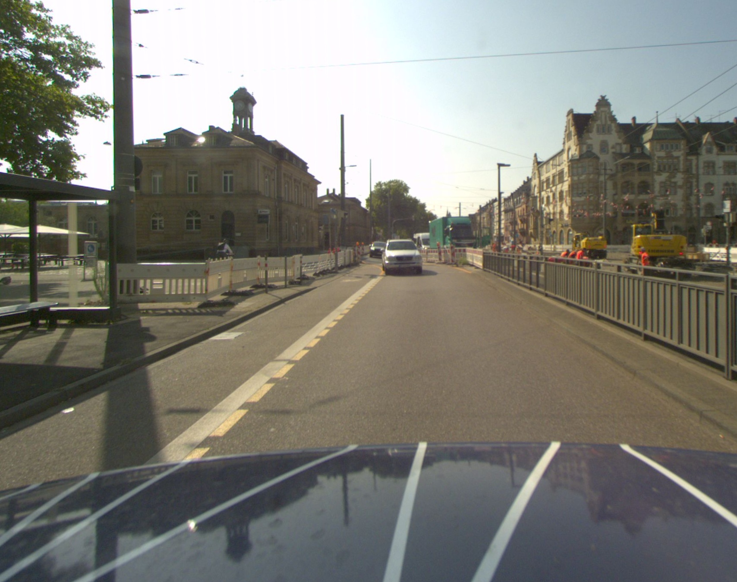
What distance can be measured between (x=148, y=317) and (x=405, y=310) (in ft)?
19.0

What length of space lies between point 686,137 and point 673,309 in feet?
237

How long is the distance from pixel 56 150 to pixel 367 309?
19.1m

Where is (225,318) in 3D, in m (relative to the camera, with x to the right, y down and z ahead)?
(-3.14, 0.57, 9.61)

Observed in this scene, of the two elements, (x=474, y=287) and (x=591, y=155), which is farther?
(x=591, y=155)

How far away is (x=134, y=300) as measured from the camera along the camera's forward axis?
9.98 meters

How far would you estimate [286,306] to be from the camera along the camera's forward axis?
38.2 feet

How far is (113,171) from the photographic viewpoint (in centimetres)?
1029

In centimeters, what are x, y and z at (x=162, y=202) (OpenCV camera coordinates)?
(-1865, -841, 3868)

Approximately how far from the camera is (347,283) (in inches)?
669

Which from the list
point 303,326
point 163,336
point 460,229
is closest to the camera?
point 163,336

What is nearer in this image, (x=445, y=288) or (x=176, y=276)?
(x=176, y=276)

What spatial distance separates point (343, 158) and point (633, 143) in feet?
170

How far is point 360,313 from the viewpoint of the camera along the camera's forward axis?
975 centimetres

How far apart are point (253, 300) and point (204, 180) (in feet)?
99.6

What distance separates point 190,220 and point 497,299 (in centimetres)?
3600

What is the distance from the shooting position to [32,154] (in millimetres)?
18896

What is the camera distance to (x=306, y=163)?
50.0 m

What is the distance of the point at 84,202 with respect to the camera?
7.19m

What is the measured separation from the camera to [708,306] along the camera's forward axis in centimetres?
339

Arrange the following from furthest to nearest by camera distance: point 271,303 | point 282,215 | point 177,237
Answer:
point 282,215 → point 177,237 → point 271,303

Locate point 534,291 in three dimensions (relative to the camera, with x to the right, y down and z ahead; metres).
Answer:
(4.35, 0.01, 9.74)
